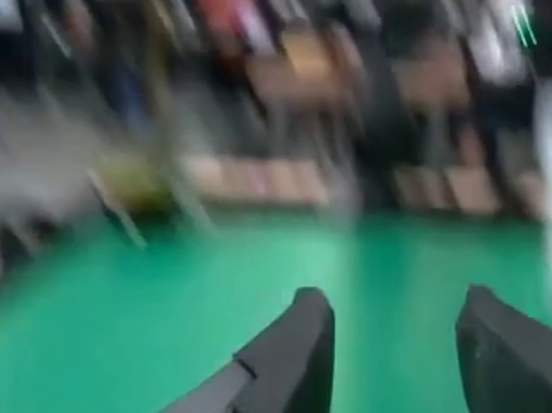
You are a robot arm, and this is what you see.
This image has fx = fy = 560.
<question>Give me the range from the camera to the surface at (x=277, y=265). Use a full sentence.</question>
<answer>In camera coordinates, the surface at (x=277, y=265) has a depth of 57 centimeters.</answer>
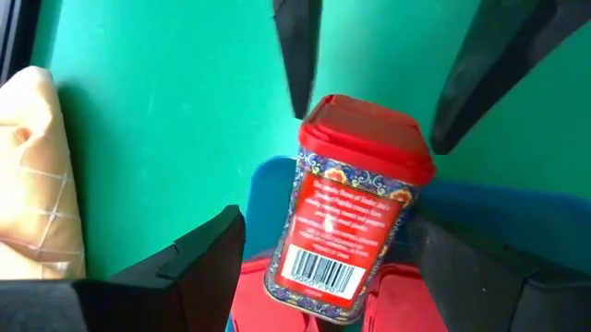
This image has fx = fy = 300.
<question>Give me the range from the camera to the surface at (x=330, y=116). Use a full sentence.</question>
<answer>In camera coordinates, the surface at (x=330, y=116) has a depth of 10 centimeters.</answer>
